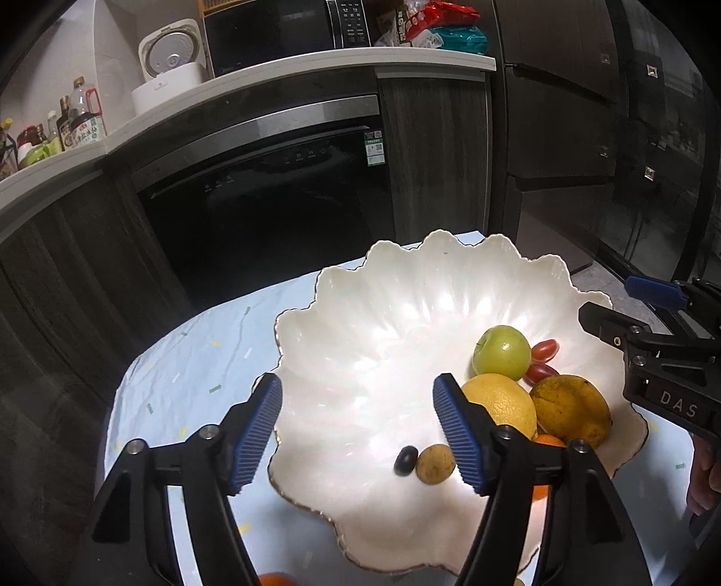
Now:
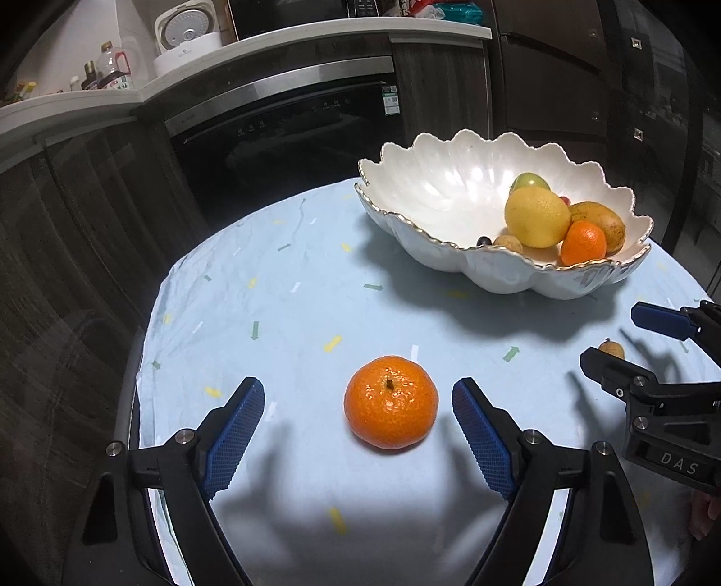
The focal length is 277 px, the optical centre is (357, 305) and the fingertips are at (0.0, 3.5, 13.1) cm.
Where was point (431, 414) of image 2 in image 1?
out of view
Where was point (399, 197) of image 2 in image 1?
[333, 346]
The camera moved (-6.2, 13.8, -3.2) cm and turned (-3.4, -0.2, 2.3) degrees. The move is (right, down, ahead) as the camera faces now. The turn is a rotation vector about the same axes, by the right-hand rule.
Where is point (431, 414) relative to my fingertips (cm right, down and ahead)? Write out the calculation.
In image 1: out of view, so can't triangulate
Depth by eye ≈ 12.1 cm
Right of the camera ≈ 3.5 cm
Down from the camera ≈ 5.1 cm
From the fingertips = (right, down, depth) − fingertips = (3.5, 5.1, 12.1) − (0.0, 3.5, 13.1) = (3.5, 1.6, -1.0) cm
Between the fingers? maybe
